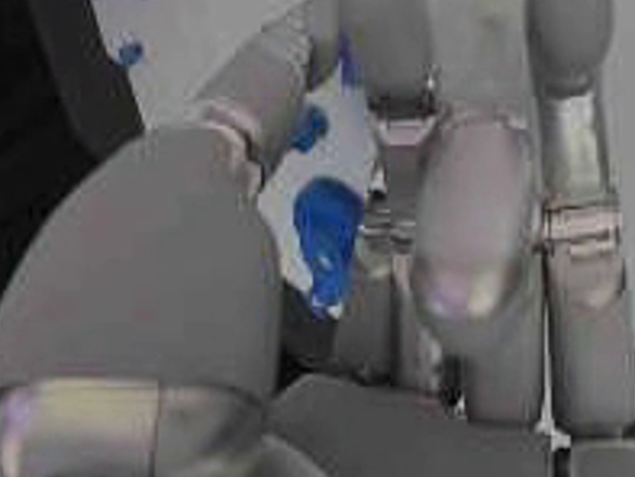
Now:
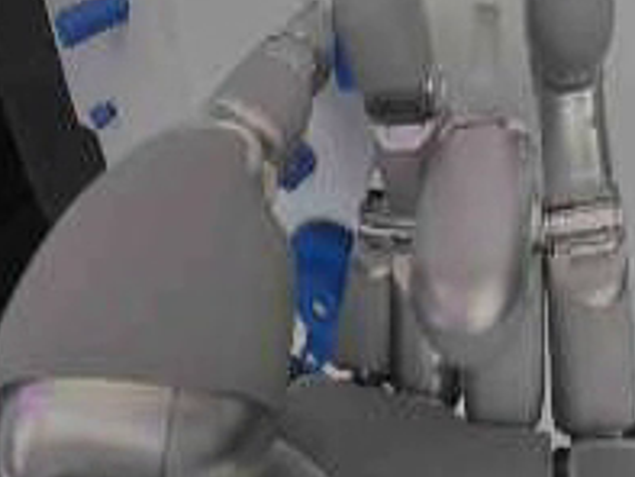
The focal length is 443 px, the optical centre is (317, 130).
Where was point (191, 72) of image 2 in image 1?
[214, 26]
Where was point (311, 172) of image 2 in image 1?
[321, 136]
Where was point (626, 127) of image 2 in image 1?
[628, 151]
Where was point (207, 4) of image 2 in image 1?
out of view
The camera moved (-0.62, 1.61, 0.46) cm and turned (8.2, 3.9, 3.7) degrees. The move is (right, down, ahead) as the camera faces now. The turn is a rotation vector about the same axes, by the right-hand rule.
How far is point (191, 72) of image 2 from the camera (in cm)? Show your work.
Same point in image 1: (214, 26)
Lens distortion: too large to triangulate
Estimated depth ≈ 21.6 cm
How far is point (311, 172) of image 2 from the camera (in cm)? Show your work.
Same point in image 1: (321, 136)
Lens distortion: too large to triangulate
Estimated depth ≈ 19.4 cm
